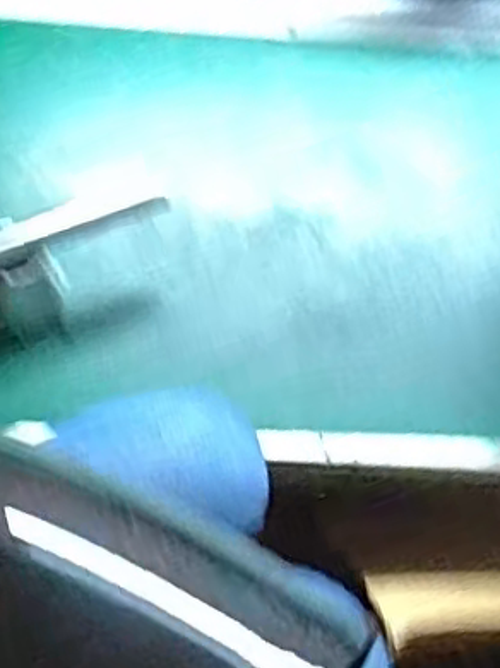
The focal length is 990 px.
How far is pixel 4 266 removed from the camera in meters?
0.583

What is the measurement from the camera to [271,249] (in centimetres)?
66.4

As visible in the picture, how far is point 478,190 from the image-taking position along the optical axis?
742 millimetres

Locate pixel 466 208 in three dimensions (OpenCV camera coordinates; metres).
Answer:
(0.155, -0.090, 0.737)

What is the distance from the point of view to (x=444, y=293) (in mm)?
700

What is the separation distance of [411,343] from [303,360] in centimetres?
8.0

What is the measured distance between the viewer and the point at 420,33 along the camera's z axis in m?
0.780

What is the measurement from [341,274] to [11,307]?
222 millimetres

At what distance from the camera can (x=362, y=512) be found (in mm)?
724

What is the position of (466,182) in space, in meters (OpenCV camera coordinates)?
(0.156, -0.110, 0.744)

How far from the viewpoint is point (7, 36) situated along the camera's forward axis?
729mm

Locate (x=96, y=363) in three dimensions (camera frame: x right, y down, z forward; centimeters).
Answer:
(-10.2, 2.0, 64.6)

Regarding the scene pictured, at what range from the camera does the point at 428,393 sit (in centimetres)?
70.8

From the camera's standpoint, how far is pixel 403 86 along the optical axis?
2.501ft
